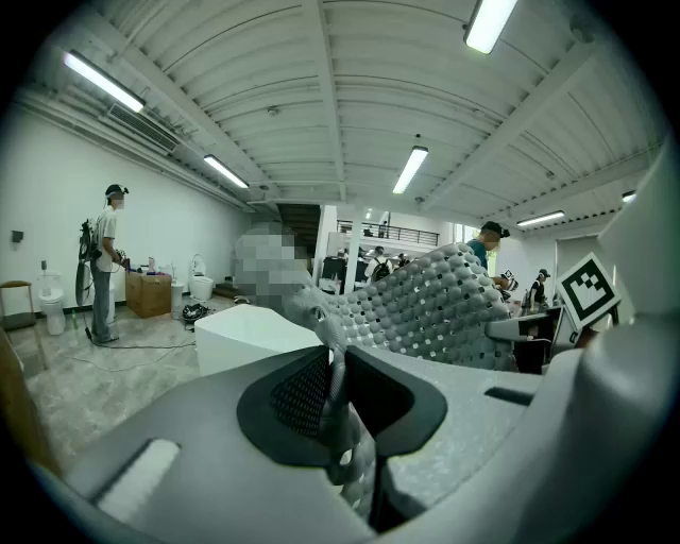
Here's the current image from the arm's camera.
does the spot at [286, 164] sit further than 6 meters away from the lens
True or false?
False
